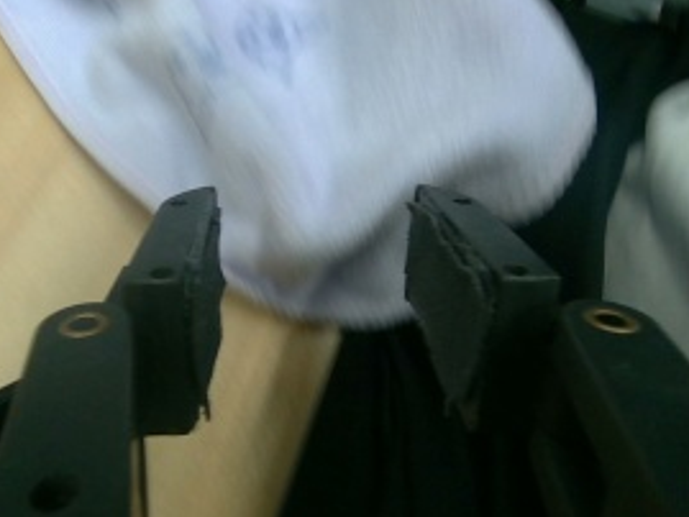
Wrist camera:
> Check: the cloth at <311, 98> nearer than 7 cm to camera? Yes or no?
No
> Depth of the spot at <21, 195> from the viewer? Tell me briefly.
Looks like 13.4 cm.
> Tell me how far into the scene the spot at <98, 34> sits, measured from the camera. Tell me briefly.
15.6 cm, roughly.
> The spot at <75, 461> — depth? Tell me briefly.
5.0 cm or so.
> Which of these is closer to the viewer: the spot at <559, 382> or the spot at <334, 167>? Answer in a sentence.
The spot at <559, 382> is the nearer one.
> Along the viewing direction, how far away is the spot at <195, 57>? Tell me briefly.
About 14.9 cm from the camera.
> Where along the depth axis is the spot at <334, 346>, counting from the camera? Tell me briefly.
Maybe 13.7 cm.
